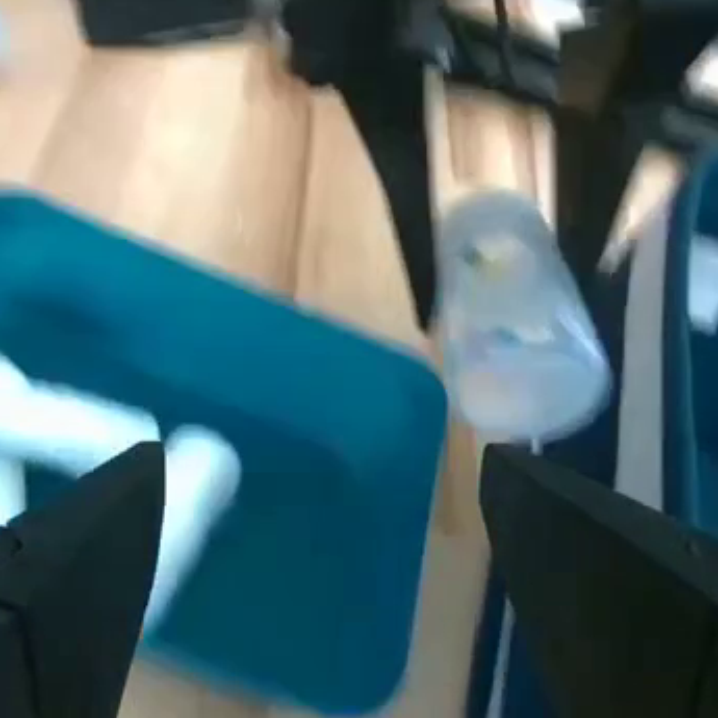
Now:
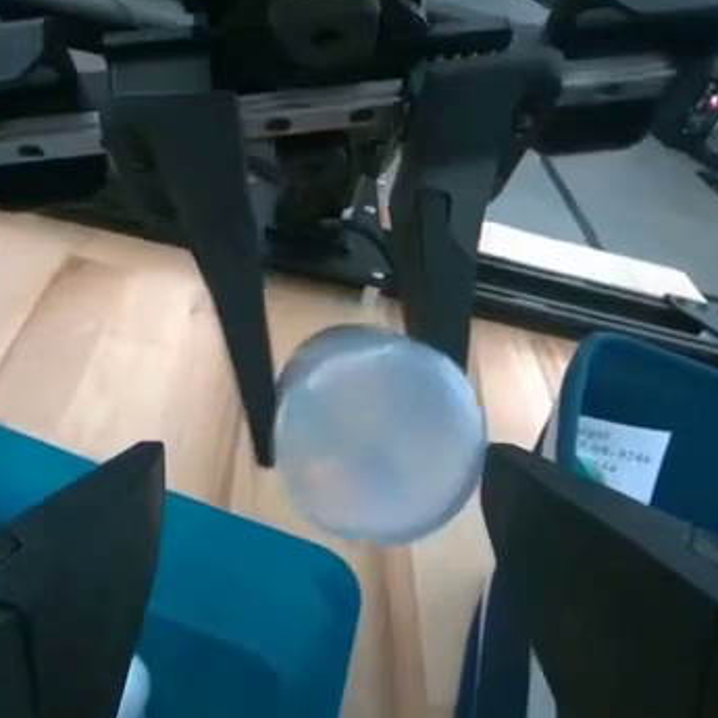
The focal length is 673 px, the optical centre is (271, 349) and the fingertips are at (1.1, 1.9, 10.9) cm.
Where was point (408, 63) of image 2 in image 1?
out of view
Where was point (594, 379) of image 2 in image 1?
[704, 203]
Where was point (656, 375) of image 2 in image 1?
out of view
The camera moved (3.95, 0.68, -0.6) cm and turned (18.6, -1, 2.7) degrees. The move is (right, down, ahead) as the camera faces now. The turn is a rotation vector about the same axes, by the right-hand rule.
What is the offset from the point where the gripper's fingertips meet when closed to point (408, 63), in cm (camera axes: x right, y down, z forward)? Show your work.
Match in image 1: out of view, so can't triangulate
Depth ≈ 15.2 cm
Right of the camera = (x − centre x) × depth / focal length = (408 − 271) × 15.2 / 673 = 3.1 cm
Down from the camera = (y − centre y) × depth / focal length = (63 − 349) × 15.2 / 673 = -6.5 cm
Offset = (right, down, depth) − fingertips = (3.1, -6.5, 15.2) − (1.1, 1.9, 10.9) = (2.0, -8.4, 4.3) cm
Between the fingers? no
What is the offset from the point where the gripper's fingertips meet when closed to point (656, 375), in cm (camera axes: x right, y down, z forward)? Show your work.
Match in image 1: out of view, so can't triangulate
Depth ≈ 28.0 cm
Right of the camera ≈ 16.2 cm
Down from the camera ≈ 1.1 cm
Offset = (right, down, depth) − fingertips = (16.2, 1.1, 28.0) − (1.1, 1.9, 10.9) = (15.1, -0.8, 17.1) cm
Between the fingers? no
